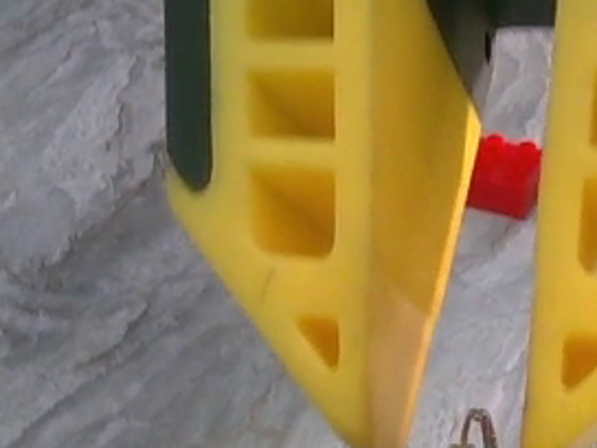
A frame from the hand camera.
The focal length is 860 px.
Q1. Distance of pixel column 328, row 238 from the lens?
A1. ~11cm

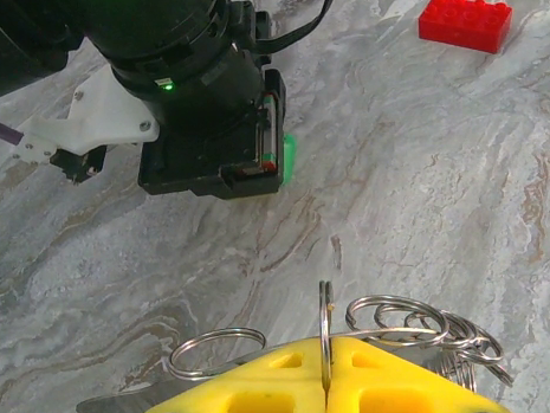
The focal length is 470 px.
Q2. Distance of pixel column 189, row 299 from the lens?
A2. ~30cm

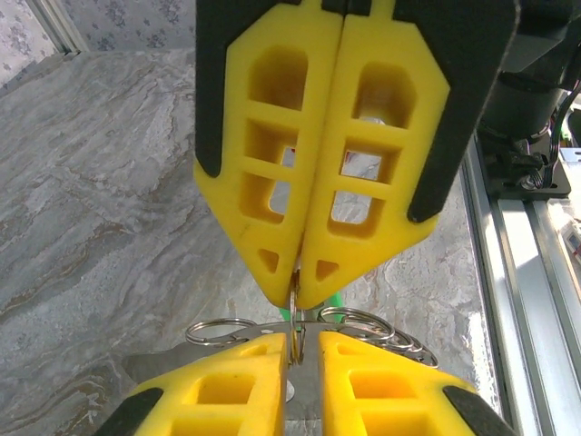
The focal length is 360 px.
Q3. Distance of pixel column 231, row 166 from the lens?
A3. ~7cm

